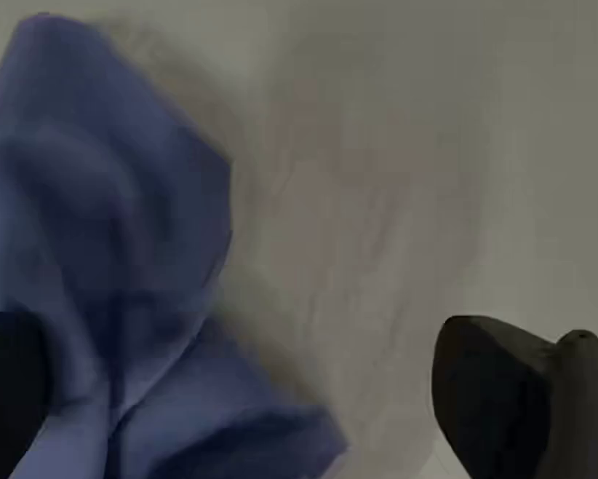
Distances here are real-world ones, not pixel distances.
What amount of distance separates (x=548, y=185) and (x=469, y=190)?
2.21 inches

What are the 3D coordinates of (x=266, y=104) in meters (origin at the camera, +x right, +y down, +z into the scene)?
(-0.013, -0.055, 0.161)

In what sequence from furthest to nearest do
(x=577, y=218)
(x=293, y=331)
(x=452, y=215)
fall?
(x=577, y=218) > (x=452, y=215) > (x=293, y=331)

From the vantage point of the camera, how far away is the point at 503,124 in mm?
192

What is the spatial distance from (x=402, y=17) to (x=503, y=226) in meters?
0.114

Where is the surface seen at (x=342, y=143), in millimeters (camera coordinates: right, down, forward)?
(18, -39, 168)

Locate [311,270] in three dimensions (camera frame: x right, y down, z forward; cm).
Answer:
(0.5, 1.2, 15.9)

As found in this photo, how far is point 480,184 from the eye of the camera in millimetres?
183

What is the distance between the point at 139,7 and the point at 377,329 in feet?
0.556

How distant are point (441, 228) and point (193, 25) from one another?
0.460ft

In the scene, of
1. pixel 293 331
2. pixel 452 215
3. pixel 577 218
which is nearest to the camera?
pixel 293 331

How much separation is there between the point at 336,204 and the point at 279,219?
0.024 m

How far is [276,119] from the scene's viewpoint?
161 mm

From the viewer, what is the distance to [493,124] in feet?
0.624

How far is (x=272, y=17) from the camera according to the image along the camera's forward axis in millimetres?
166

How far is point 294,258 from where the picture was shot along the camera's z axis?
15.7 cm

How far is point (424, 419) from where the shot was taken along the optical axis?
0.539 ft

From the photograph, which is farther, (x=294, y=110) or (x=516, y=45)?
(x=516, y=45)

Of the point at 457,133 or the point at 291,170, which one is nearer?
the point at 291,170

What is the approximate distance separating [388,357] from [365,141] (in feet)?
0.293

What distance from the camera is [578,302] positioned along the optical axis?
0.193 m

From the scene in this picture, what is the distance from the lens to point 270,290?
0.154 metres

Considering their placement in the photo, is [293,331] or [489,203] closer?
[293,331]
